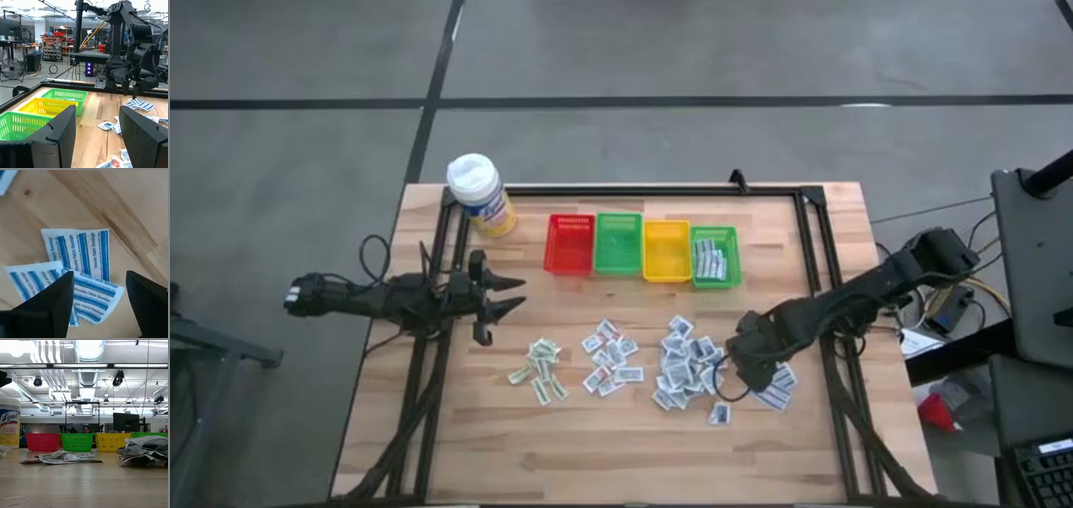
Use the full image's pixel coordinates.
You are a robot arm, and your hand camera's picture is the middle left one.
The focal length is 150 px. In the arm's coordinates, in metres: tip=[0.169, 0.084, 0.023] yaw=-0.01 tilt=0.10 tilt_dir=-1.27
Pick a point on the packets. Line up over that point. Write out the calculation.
Packets: at (80, 258)
Going straight down, the gripper lands at: (99, 257)
Gap right in the picture ≈ -0.018 m
Gap up in the picture ≈ 0.000 m
Picture right, in the arm's axes = (cos(yaw), sin(yaw)) = (cos(-0.01), sin(-0.01)) = (1.000, -0.010)
Picture up, in the arm's axes = (-sin(yaw), cos(yaw)) = (0.010, 1.000)
Move = gap right × picture right + gap up × picture up = -0.018 × (1.000, -0.010) + 0.000 × (0.010, 1.000) = (-0.018, 0.000) m
Target = tip + move = (0.169, 0.084) + (-0.018, 0.000) = (0.151, 0.084) m
Distance to move = √((-0.018)² + 0.000²) = 0.018 m
Lined up before moving (within 0.02 m)? 0.018 < 0.02, so yes
